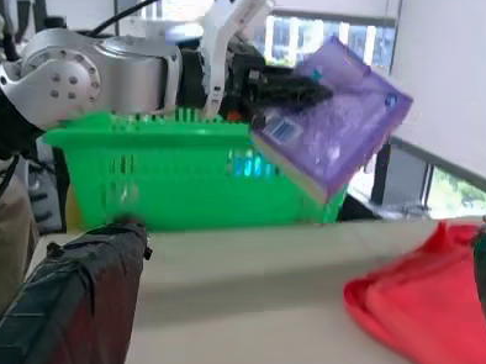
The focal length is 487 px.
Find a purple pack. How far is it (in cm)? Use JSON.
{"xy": [337, 115], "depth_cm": 42.9}
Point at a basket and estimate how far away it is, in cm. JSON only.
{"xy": [166, 168], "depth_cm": 58.6}
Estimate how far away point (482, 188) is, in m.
1.078
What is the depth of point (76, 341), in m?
0.066
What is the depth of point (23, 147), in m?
0.379
